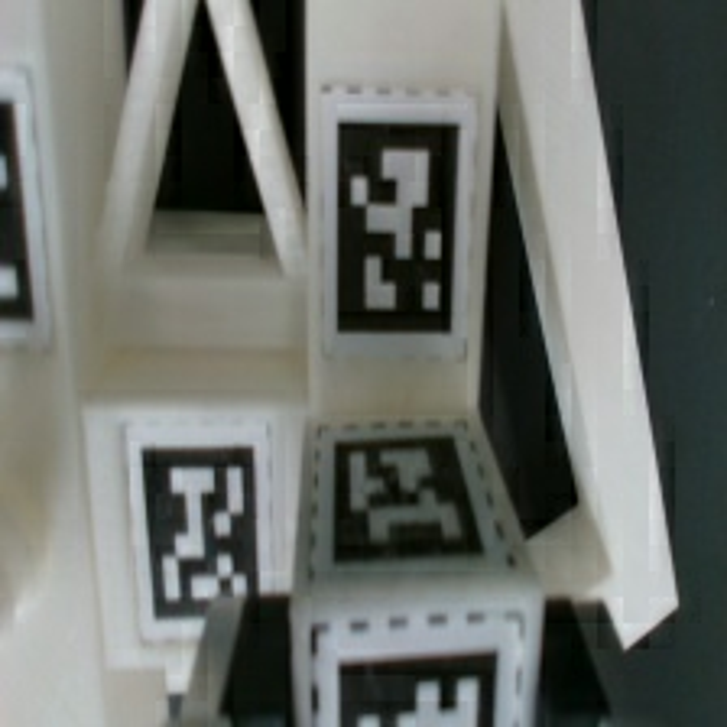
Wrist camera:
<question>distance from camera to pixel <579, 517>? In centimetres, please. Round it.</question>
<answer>Depth: 20 cm.</answer>
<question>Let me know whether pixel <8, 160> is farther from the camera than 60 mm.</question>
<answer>yes</answer>
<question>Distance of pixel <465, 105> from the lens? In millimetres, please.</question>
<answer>It's 82 mm away.</answer>
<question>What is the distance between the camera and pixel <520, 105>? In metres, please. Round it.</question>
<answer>Looks like 0.15 m.</answer>
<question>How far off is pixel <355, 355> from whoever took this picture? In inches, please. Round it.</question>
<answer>Pixel <355, 355> sits about 3 in away.</answer>
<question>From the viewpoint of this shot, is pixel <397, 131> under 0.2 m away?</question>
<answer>yes</answer>
